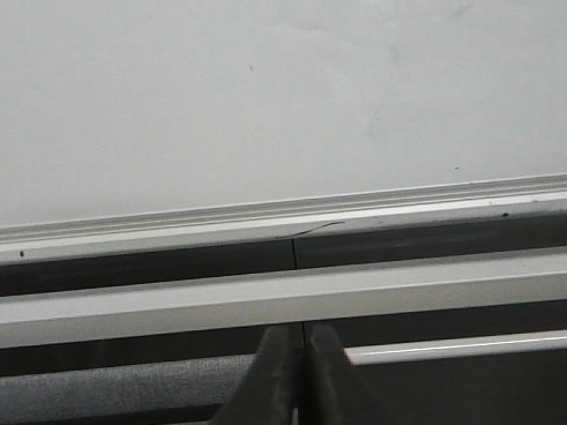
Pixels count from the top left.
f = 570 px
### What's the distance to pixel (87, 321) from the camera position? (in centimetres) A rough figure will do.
29 cm.

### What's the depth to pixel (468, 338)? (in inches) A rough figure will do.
13 in.

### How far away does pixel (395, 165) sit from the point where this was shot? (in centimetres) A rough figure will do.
25 cm.

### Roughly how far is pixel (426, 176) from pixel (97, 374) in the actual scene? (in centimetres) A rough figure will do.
21 cm.

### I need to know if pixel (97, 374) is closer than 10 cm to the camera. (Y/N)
N.

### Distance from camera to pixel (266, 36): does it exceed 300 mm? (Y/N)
N.

